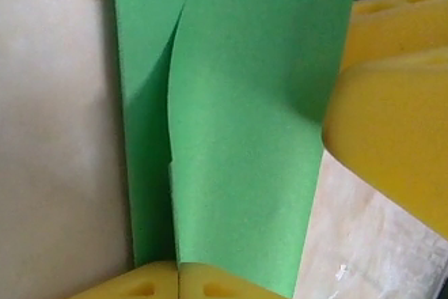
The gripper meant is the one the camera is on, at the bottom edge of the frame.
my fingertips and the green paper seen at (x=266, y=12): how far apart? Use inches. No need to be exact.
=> 2in
